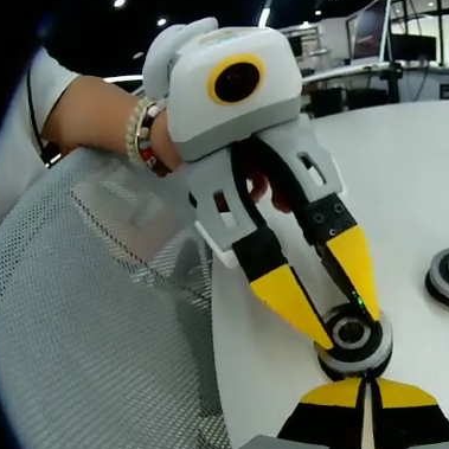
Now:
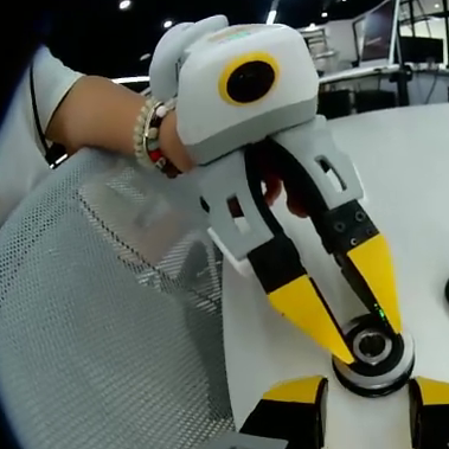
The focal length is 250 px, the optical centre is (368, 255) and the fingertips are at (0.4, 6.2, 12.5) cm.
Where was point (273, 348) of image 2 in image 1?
[257, 338]
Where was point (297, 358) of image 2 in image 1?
[280, 346]
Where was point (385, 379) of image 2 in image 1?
[363, 365]
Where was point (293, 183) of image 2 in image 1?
[277, 178]
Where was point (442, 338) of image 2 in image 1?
[421, 326]
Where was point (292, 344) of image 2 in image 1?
[274, 332]
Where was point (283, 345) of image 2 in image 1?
[267, 333]
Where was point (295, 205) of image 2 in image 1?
[280, 201]
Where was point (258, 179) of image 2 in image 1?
[244, 176]
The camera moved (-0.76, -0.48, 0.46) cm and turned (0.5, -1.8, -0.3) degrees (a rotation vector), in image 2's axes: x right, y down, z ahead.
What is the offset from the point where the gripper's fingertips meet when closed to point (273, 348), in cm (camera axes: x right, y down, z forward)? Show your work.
Same point in image 1: (257, 338)
Lens distortion: too large to triangulate
Depth by eye ≈ 14.1 cm
Right of the camera ≈ -6.0 cm
Down from the camera ≈ 5.9 cm
Offset = (right, down, depth) - fingertips = (-6.0, 5.9, 14.1) - (0.4, 6.2, 12.5) = (-6.4, -0.3, 1.6) cm
Would closing now pinch that exact spot? no
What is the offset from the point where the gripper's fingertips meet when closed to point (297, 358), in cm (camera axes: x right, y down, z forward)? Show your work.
Same point in image 1: (280, 346)
Lens distortion: too large to triangulate
Depth by eye ≈ 13.6 cm
Right of the camera ≈ -4.2 cm
Down from the camera ≈ 6.1 cm
Offset = (right, down, depth) - fingertips = (-4.2, 6.1, 13.6) - (0.4, 6.2, 12.5) = (-4.6, -0.1, 1.1) cm
Would closing now pinch that exact spot? maybe
